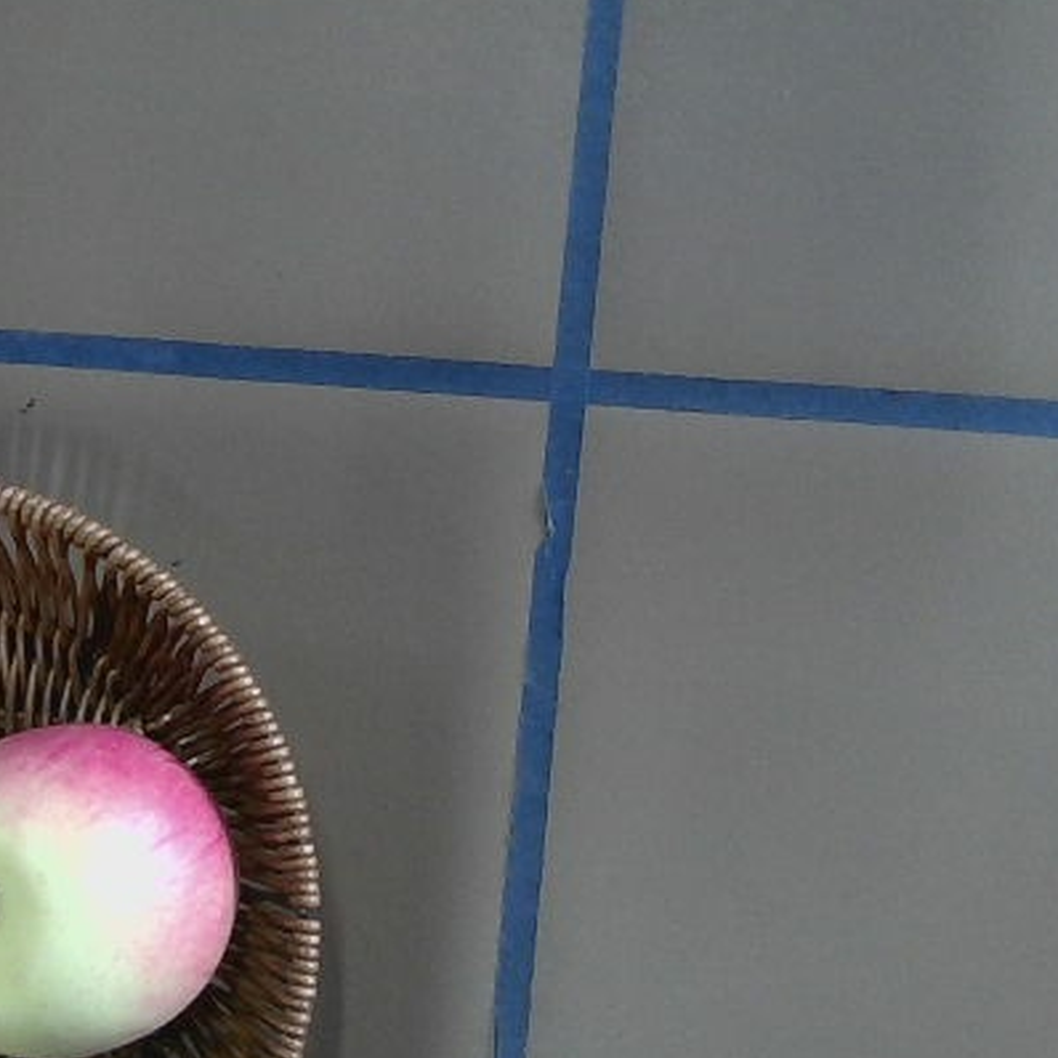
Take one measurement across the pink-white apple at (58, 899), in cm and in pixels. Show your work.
Physical size: about 7.6 cm
Edges: (5, 740), (108, 1048)
Apparent size = sqrt((108 - 5)^2 + (1048 - 740)^2) = 325 px
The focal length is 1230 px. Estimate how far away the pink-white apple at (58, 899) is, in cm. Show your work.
Distance from the camera = focal length * physical size / apparent size = 1230 * 7.6 / 325 = 28.8 cm
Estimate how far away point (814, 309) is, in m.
0.34
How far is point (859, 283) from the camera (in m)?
0.34
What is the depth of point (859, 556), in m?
0.34
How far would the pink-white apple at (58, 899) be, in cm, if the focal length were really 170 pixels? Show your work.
Distance from the camera = focal length * physical size / apparent size = 170 * 7.6 / 325 = 4.0 cm
